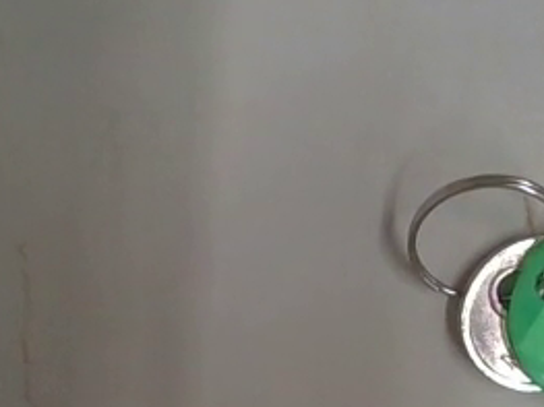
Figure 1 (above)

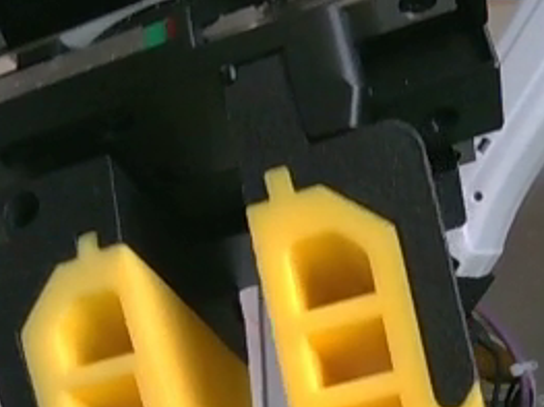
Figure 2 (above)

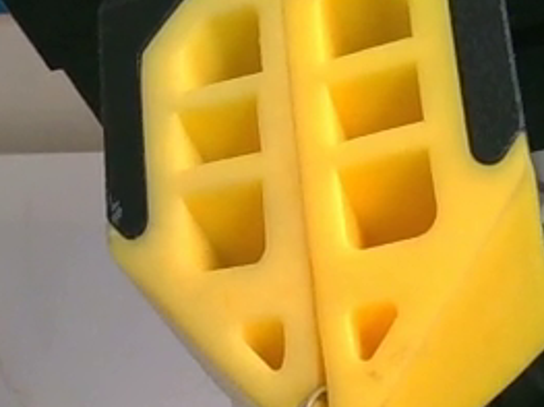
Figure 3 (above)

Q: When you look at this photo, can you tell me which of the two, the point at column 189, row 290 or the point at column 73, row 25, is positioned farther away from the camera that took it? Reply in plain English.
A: Probably the point at column 73, row 25.
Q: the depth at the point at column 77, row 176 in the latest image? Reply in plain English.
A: 76 centimeters.
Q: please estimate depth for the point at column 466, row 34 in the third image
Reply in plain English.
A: 9 centimeters from the camera.
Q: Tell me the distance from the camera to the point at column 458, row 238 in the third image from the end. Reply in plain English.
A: I'd estimate 10 centimeters.
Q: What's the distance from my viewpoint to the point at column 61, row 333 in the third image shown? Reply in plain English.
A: The point at column 61, row 333 in the third image shown sits about 62 centimeters away.
